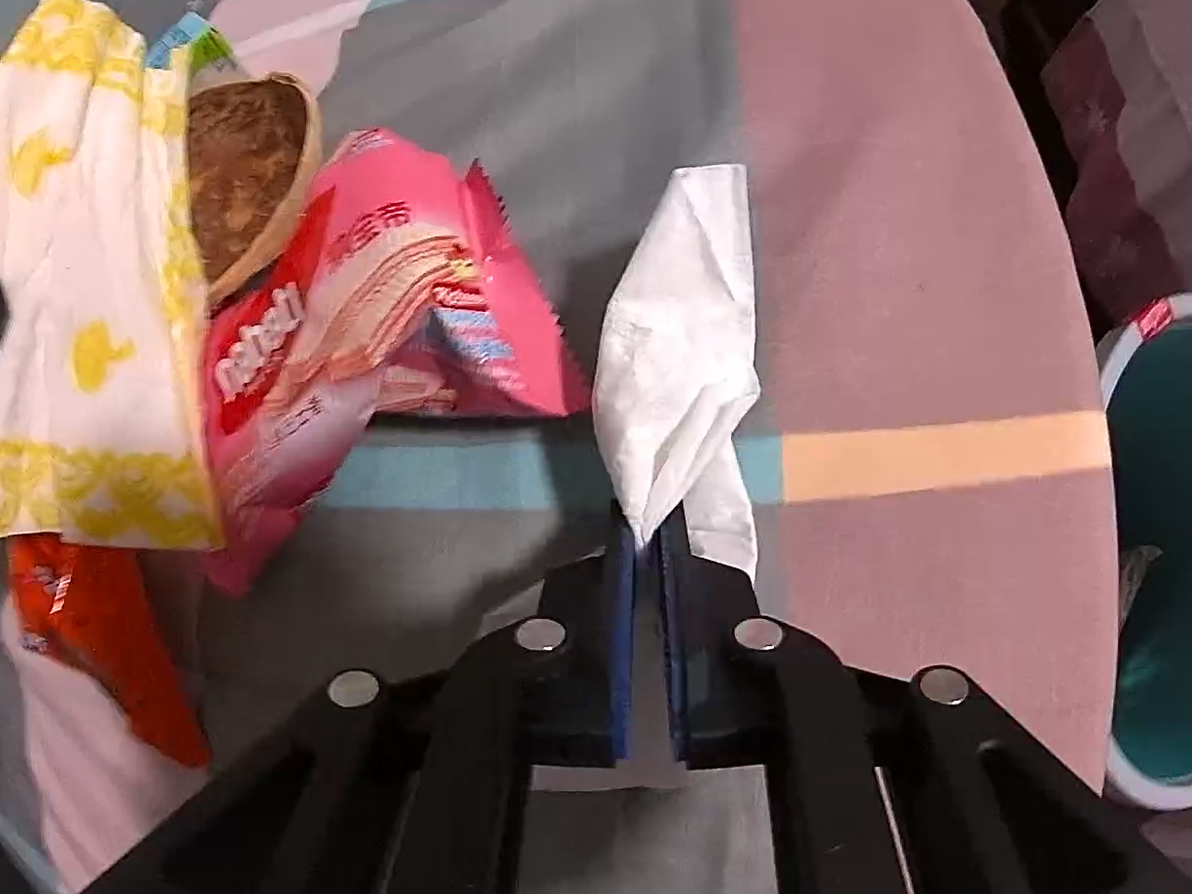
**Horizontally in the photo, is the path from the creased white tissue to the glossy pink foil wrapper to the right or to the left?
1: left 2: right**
1: left

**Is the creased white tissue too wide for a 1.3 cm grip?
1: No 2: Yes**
2: Yes

